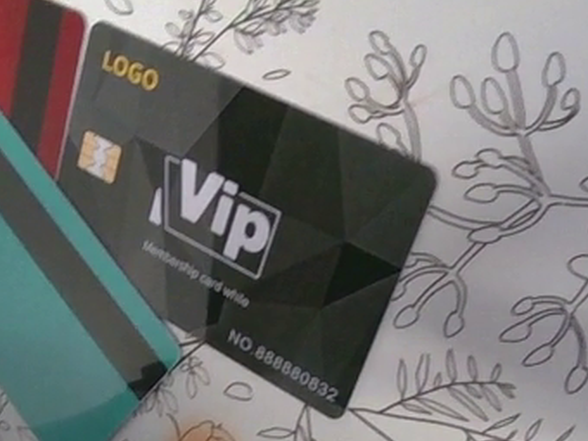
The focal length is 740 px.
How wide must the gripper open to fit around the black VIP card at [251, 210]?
54 millimeters
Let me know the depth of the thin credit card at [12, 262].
182 millimeters
